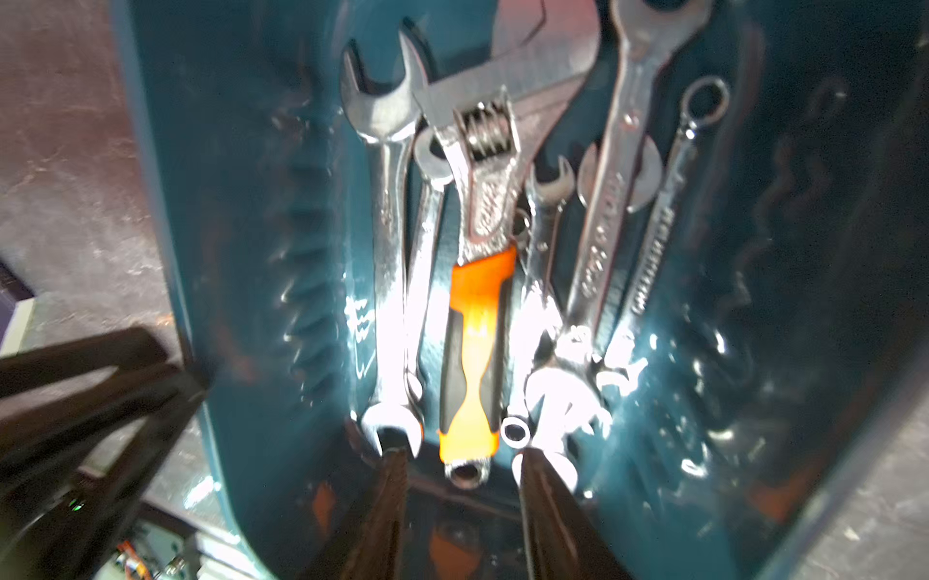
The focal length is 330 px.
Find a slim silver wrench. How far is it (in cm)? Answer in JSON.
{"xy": [682, 153], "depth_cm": 10.4}
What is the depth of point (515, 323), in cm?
13.9
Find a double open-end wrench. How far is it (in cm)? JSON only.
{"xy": [385, 117], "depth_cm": 12.1}
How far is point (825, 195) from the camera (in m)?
0.069
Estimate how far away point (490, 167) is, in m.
0.117
